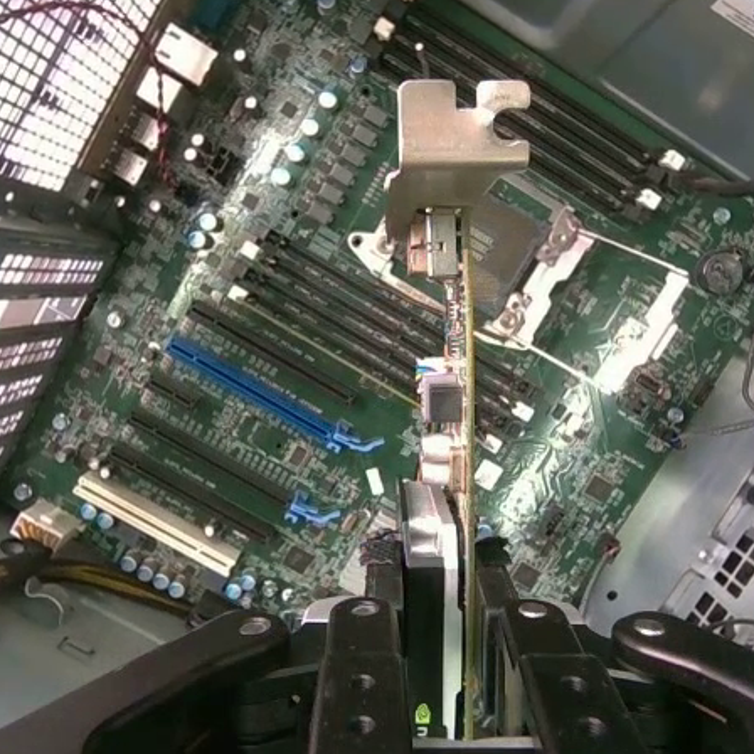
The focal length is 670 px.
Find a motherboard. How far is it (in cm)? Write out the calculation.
Pixel: (224, 438)
Edges: (117, 184), (644, 490)
Size in the image = sqrt((644 - 117)^2 + (490 - 184)^2) = 609 px
Actual size ≈ 29.8 cm
Distance = focal length * actual size / size in the image = 670 * 29.8 / 609 = 32.8 cm
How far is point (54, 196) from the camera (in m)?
0.28
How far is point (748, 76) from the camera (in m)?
0.24
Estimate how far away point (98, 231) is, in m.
0.30
